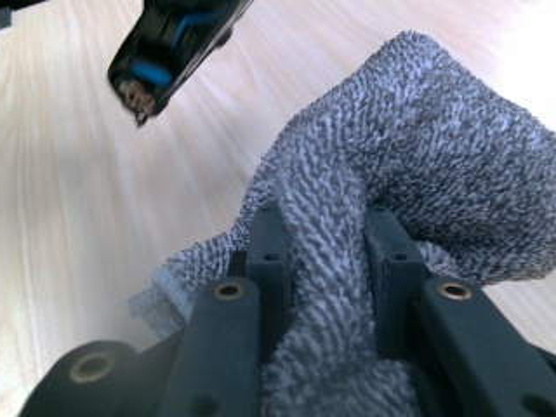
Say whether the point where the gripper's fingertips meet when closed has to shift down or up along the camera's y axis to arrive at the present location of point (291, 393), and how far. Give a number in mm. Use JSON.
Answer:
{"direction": "down", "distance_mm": 26}

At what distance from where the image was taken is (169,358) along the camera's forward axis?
6.6cm

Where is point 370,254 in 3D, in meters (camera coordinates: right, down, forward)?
(0.021, 0.010, 0.083)

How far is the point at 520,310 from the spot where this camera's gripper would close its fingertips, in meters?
0.113

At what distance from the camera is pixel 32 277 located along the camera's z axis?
8.31 inches

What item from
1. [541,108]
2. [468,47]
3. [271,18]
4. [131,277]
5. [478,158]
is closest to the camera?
[478,158]

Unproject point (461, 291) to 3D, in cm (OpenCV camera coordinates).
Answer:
(3.5, 1.6, 7.0)

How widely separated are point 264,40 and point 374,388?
11.79 inches

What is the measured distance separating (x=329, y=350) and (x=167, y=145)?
215 millimetres

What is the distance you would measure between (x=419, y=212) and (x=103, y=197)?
20.1 centimetres

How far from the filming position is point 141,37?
0.449 feet

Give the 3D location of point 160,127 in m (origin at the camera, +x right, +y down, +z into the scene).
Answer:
(-0.083, -0.057, 0.268)

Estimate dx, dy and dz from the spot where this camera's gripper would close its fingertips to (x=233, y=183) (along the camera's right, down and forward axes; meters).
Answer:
(-0.038, -0.021, 0.116)

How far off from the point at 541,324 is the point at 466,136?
11.3cm

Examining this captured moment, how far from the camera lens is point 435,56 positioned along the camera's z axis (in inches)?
3.93

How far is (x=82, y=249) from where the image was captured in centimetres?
21.7

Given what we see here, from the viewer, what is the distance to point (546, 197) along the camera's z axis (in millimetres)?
94

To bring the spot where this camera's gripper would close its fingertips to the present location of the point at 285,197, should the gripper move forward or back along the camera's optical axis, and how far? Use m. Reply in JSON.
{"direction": "back", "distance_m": 0.019}

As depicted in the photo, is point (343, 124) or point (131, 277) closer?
point (343, 124)

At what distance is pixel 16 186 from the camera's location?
25.6 centimetres

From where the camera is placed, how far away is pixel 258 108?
0.265 meters

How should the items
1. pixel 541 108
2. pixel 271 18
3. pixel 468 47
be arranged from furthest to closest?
pixel 271 18, pixel 468 47, pixel 541 108

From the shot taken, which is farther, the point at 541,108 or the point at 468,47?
the point at 468,47

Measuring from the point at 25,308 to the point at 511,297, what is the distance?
0.787 ft

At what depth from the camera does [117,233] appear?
219 millimetres

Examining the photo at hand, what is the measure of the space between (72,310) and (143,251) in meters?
0.045

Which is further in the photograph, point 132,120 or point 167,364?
point 132,120
